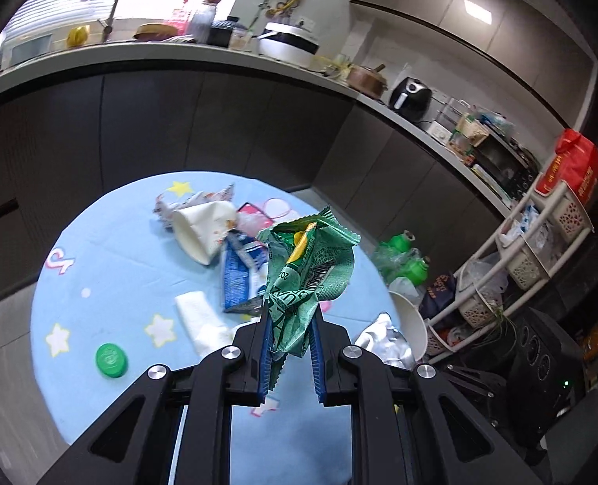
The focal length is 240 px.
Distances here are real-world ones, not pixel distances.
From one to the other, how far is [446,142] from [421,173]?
1.025ft

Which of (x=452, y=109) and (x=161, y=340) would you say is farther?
(x=452, y=109)

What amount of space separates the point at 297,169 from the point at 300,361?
53.06 inches

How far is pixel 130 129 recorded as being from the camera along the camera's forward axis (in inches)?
21.74

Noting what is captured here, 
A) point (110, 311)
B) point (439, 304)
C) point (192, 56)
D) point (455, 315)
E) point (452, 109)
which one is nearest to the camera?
point (110, 311)

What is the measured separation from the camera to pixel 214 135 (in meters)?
0.83

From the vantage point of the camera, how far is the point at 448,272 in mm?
1011

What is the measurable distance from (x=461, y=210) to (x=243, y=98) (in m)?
1.23

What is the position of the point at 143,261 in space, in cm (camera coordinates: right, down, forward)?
(-20.6, 2.4, 27.2)

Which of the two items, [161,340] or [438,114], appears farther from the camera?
[438,114]

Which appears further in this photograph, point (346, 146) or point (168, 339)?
point (346, 146)

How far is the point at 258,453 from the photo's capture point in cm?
17.1

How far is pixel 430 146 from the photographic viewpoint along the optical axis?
3.657ft

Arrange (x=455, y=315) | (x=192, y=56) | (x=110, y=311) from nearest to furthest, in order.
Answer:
(x=110, y=311) < (x=192, y=56) < (x=455, y=315)

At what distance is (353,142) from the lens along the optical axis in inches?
56.40

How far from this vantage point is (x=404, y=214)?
1373 mm

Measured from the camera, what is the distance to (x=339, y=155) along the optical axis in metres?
1.53

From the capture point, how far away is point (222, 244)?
31.6 centimetres

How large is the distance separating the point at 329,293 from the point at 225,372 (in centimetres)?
7.0

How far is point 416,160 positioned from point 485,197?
451 mm

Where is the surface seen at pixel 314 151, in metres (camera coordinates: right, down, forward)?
(0.101, -0.573, 1.442)

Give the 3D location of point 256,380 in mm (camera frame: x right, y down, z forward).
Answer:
(-13, 44, 67)

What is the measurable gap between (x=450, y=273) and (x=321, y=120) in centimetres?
106.9
